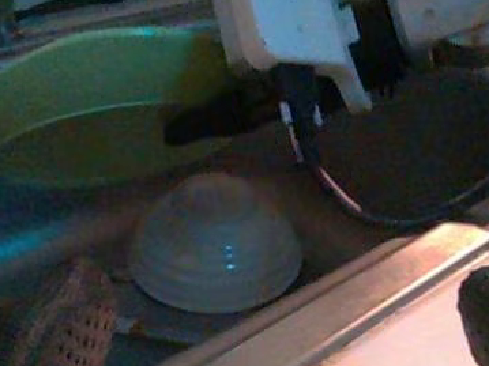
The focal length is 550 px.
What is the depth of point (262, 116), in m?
0.266
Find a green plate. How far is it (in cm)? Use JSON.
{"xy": [75, 113], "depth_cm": 25.6}
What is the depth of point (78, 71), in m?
0.241
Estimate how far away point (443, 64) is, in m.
0.258
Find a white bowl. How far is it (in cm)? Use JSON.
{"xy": [214, 249], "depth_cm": 45.5}
